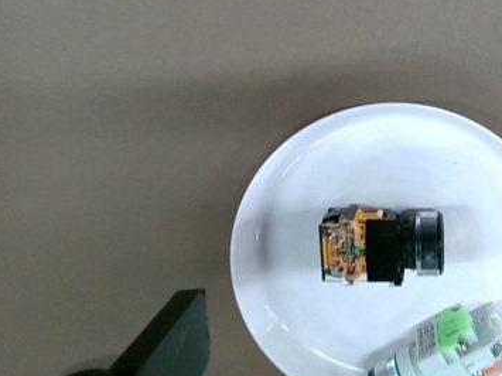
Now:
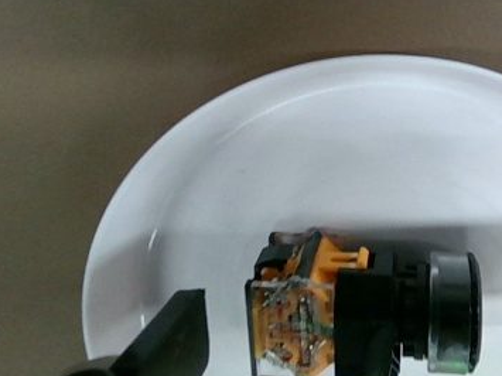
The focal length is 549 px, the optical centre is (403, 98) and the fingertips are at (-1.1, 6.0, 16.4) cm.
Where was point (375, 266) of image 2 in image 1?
[386, 217]
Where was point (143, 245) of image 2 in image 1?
[260, 217]
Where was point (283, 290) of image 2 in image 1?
[338, 228]
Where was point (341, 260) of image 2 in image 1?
[368, 215]
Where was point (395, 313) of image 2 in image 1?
[397, 240]
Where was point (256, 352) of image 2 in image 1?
[325, 266]
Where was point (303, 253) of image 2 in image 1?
[348, 214]
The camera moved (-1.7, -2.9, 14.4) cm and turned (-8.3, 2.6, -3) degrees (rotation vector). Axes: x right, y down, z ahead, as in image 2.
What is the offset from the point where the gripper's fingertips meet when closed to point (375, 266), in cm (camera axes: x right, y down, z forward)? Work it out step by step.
Same point in image 1: (386, 217)
Lens distortion: small
Corrected for the turn = (386, 217) rotated by (8.3, -2.6, 3) degrees = (358, 134)
Shift in y = 134 − 266 = -132 px
Pixels from centre = 134 − 98 = 36 px
Depth = (focal length × move down − pixels from centre × move ahead) / shift = (549 × (-2.9) − 36 × 14.4) / (-132) = (-1592.1 − 518.4) / (-132) = -2110.5 / (-132) = 16.0 cm
Right of the camera = (x − centre x) × depth / focal length = (375 − 403) × 16.0 / 549 = -0.8 cm
Down from the camera = (y − centre y) × depth / focal length = (266 − 98) × 16.0 / 549 = 4.9 cm
Offset = (right, down, depth) − fingertips = (-0.8, 4.9, 16.0) − (-1.1, 6.0, 16.4) = (0.3, -1.1, -0.4) cm
If I closed now, would that point be between the fingertips? maybe
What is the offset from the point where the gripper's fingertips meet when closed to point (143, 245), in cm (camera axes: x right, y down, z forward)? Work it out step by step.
Same point in image 1: (260, 217)
Lens distortion: small
Corrected for the turn = (260, 217) rotated by (8.3, -2.6, 3) degrees = (232, 129)
Shift in y = 129 − 245 = -116 px
Pixels from centre = 129 − 98 = 31 px
Depth = (focal length × move down − pixels from centre × move ahead) / shift = (549 × (-2.9) − 31 × 14.4) / (-116) = (-1592.1 − 446.4) / (-116) = -2038.5 / (-116) = 17.6 cm
Right of the camera = (x − centre x) × depth / focal length = (143 − 403) × 17.6 / 549 = -8.3 cm
Down from the camera = (y − centre y) × depth / focal length = (245 − 98) × 17.6 / 549 = 4.7 cm
Offset = (right, down, depth) − fingertips = (-8.3, 4.7, 17.6) − (-1.1, 6.0, 16.4) = (-7.2, -1.3, 1.2) cm
If I closed now, would that point be between the fingertips? no
